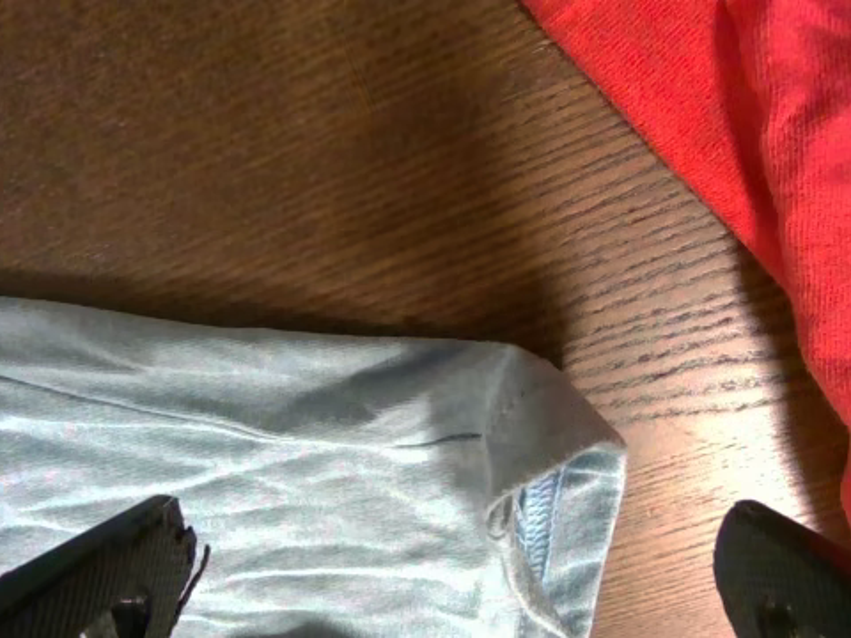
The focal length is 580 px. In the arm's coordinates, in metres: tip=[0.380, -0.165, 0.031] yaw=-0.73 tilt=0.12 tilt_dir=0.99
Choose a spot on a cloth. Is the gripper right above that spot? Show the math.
Cloth: pixel (389, 468)
Where the gripper would land: (455, 418)
Offset right in the picture ≈ -0.016 m
Offset up in the picture ≈ -0.014 m
Picture right, in the arm's axes = (cos(yaw), sin(yaw)) = (cos(-0.73), sin(-0.73)) = (0.745, -0.667)
Picture up, in the arm's axes = (-sin(yaw), cos(yaw)) = (0.667, 0.745)
Move = offset right × picture right + offset up × picture up = -0.016 × (0.745, -0.667) + (-0.014) × (0.667, 0.745) = (-0.021, 0.000) m
New position = tip + move = (0.380, -0.165) + (-0.021, 0.000) = (0.359, -0.165) m
Length of the move = √((-0.021)² + 0.000²) = 0.021 m
Lined up (within 0.02 m)? 0.021 ≥ 0.02, so no
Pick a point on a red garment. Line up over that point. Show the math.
Red garment: pixel (830, 112)
Where the gripper would land: (455, 418)
Offset right in the picture ≈ 0.062 m
Offset up in the picture ≈ 0.066 m
Picture right, in the arm's axes = (cos(yaw), sin(yaw)) = (cos(-0.73), sin(-0.73)) = (0.745, -0.667)
Picture up, in the arm's axes = (-sin(yaw), cos(yaw)) = (0.667, 0.745)
Move = offset right × picture right + offset up × picture up = 0.062 × (0.745, -0.667) + 0.066 × (0.667, 0.745) = (0.090, 0.008) m
New position = tip + move = (0.380, -0.165) + (0.090, 0.008) = (0.470, -0.157) m
Length of the move = √(0.090² + 0.008²) = 0.090 m
Lined up before the move (within 0.02 m)? 0.090 ≥ 0.02, so no
